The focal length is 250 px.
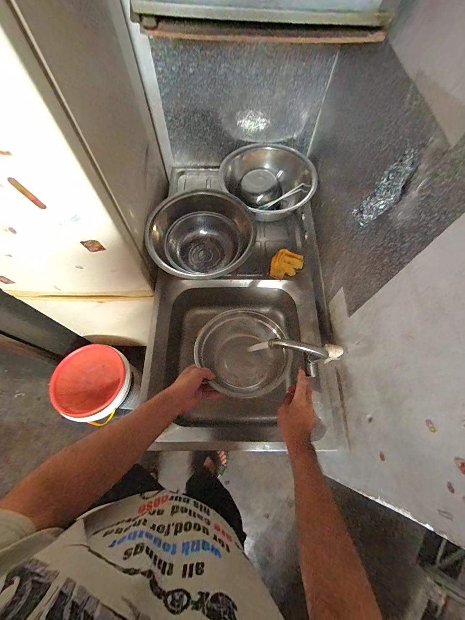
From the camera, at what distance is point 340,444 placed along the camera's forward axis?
0.66 metres

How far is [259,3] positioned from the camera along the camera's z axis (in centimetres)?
41.0

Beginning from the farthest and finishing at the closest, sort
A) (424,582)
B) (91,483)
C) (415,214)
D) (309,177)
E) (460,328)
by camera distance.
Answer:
(424,582), (309,177), (415,214), (91,483), (460,328)

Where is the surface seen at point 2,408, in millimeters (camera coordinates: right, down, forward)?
(-1325, 567, 1455)

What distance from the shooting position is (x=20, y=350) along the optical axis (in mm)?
1483

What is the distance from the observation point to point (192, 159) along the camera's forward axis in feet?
3.35

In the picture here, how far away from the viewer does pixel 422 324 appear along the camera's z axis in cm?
39.0

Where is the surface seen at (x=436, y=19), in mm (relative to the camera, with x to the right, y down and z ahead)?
(302, -432, 375)

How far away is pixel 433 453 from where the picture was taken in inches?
14.35

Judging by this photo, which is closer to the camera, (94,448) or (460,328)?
(460,328)

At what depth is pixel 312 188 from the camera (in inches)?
34.33

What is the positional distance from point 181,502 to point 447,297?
1.533 feet

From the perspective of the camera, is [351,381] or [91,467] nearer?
[91,467]

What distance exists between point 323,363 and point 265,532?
1.05 meters

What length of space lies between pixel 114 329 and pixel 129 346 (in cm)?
16.1

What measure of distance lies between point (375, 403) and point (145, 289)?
2.404ft

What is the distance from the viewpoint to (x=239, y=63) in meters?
0.76

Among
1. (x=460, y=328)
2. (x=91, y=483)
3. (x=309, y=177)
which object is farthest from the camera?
(x=309, y=177)

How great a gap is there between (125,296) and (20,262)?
0.30 metres

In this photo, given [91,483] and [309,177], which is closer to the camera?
[91,483]

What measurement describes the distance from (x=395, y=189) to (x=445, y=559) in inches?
64.97

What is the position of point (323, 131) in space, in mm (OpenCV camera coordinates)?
(309, -603, 855)

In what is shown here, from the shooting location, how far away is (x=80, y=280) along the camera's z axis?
32.59 inches
